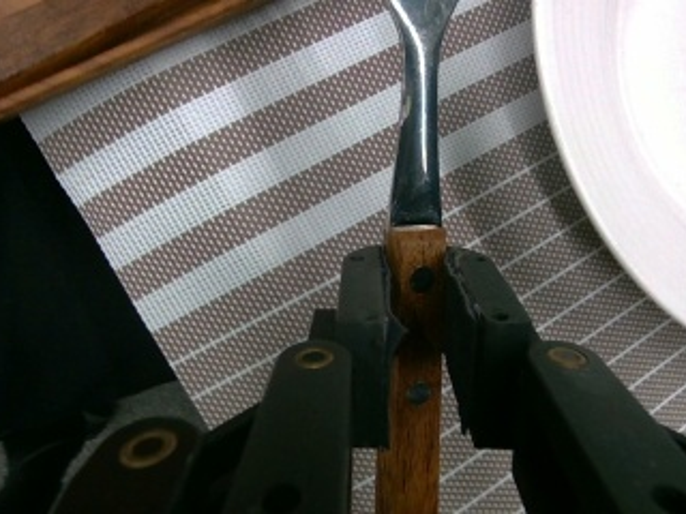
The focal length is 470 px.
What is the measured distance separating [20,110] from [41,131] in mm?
13

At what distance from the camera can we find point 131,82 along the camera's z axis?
140 millimetres

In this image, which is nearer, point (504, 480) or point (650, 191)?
point (650, 191)

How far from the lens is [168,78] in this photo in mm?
141

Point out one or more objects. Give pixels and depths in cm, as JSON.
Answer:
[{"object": "striped placemat", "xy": [243, 191], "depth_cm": 14.4}, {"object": "fork", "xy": [416, 161], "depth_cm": 8.3}]

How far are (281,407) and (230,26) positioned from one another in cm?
12.6

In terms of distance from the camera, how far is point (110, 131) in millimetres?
140

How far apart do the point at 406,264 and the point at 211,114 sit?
89 mm

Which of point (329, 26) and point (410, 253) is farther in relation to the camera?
point (329, 26)

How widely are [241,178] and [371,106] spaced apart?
0.155 feet

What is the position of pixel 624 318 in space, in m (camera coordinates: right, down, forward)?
(0.102, 0.022, 0.162)

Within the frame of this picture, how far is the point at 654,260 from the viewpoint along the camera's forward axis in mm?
128

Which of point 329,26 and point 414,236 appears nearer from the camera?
point 414,236

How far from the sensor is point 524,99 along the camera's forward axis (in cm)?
15.6

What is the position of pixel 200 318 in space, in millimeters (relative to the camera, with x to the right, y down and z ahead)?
(-43, 18, 144)

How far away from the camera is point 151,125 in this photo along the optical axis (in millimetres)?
141

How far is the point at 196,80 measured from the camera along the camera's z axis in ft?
0.466

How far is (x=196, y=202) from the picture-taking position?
14.2 centimetres
